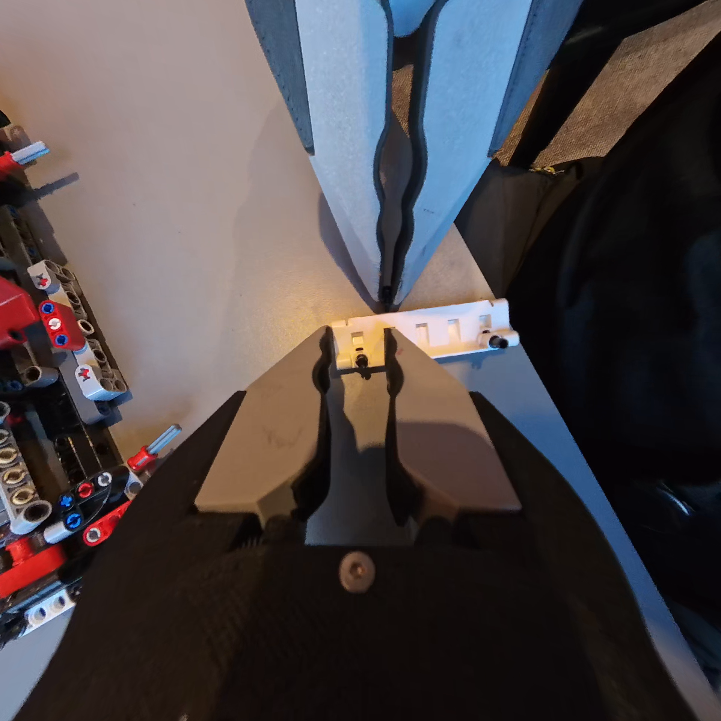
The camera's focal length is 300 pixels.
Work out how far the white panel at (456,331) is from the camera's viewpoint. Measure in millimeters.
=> I'd say 153 millimeters.
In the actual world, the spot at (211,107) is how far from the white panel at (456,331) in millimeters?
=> Just about 187 millimeters.
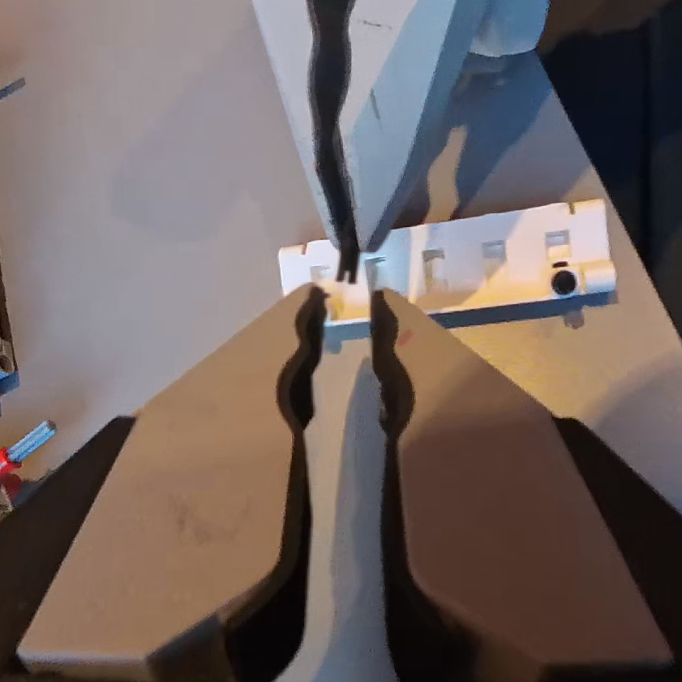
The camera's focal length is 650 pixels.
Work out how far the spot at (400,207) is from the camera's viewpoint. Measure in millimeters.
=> I'd say 144 millimeters.
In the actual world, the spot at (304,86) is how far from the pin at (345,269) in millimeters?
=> Just about 41 millimeters.
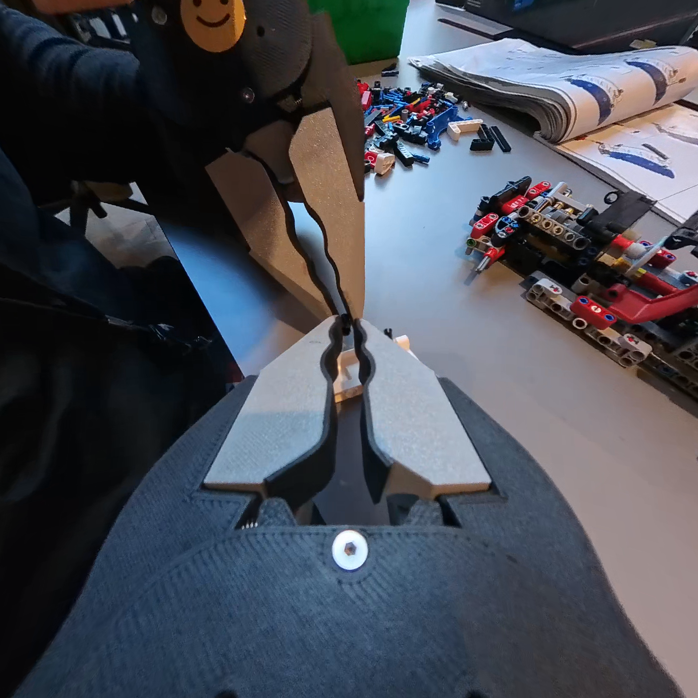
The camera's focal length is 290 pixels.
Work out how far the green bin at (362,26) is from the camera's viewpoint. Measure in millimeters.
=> I'd say 394 millimeters.
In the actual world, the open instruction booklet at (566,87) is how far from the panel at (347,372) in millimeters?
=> Just about 360 millimeters.
